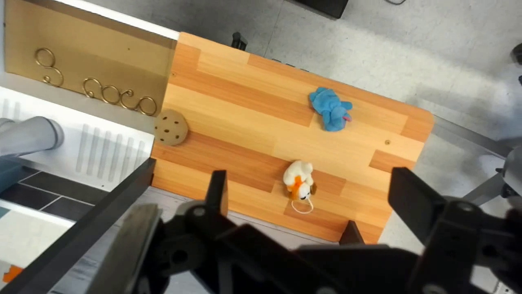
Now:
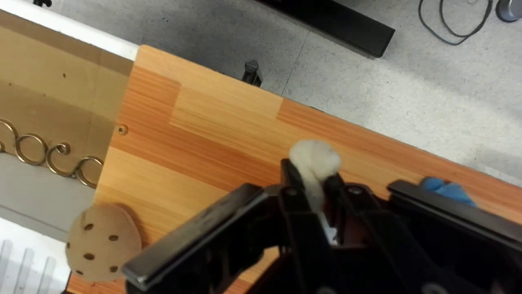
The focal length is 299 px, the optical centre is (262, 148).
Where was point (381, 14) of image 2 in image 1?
out of view
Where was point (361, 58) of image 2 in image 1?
[325, 20]
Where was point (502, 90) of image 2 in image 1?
[435, 39]
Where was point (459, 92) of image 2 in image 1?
[402, 42]
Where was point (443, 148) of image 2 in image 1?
[391, 87]
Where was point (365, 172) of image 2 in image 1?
[293, 88]
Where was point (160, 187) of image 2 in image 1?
[194, 102]
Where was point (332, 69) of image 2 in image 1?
[304, 30]
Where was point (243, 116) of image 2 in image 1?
[232, 64]
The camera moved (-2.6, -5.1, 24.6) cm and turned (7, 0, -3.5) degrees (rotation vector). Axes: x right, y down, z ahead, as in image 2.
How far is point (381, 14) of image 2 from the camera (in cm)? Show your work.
In image 1: out of view, so can't triangulate
Depth ≈ 72.3 cm
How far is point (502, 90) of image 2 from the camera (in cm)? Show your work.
In image 1: (435, 39)
Lens distortion: small
With the camera's turn undone = (435, 39) rotated by (-7, 0, 3.5) degrees = (434, 89)
Shift in x = 434 − 502 = -68 px
Pixels from centre = 434 − 262 = 172 px
Depth = (focal length × move right − pixels from centre × move ahead) / shift = (299 × (-2.6) − 172 × 24.6) / (-68) = (-777.4 − 4231.2) / (-68) = -5008.6 / (-68) = 73.7 cm
